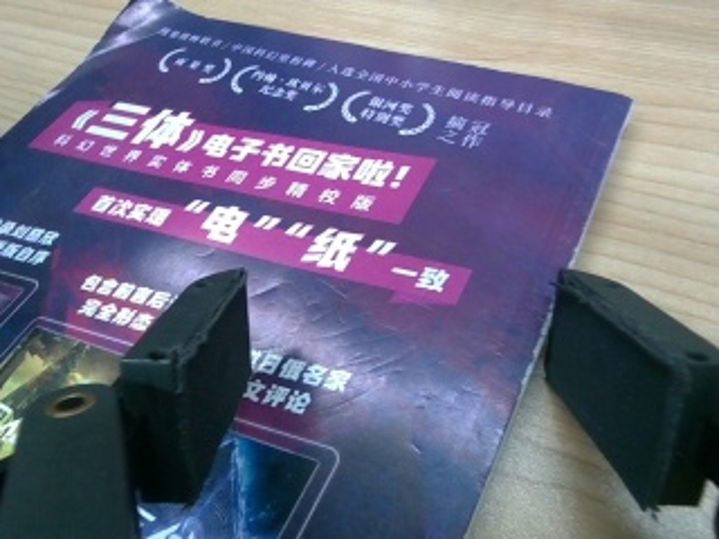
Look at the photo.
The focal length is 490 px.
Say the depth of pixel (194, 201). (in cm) 13.7 centimeters from the camera.
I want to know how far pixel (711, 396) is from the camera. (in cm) 6.1 centimeters.
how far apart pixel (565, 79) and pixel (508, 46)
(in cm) About 2.5 centimeters, straight-line.
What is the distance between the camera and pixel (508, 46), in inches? Around 6.5 inches.
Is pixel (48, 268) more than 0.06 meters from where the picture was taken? yes
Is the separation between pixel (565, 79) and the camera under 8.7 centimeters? no
